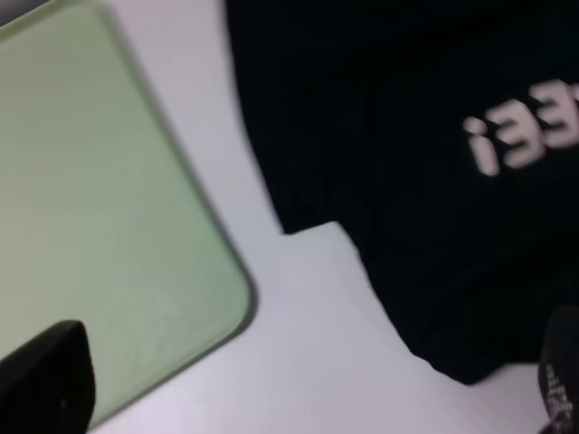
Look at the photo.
Operator: When you look at this picture and think about how far things are from the camera, which would you say is nearer, the spot at pixel (x=48, y=44) or the spot at pixel (x=52, y=284)? Format: JSON
Robot: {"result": "spot at pixel (x=52, y=284)"}
Operator: Checking: how far is the spot at pixel (x=169, y=240) from my camera right now, in millimeters? Format: JSON
Robot: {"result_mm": 478}
Operator: How far away does the spot at pixel (x=416, y=221) sit from the point where this was shot, in millimeters? Format: JSON
Robot: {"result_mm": 462}
Operator: Range to the spot at pixel (x=189, y=78), in millimeters? Format: JSON
Robot: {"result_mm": 526}
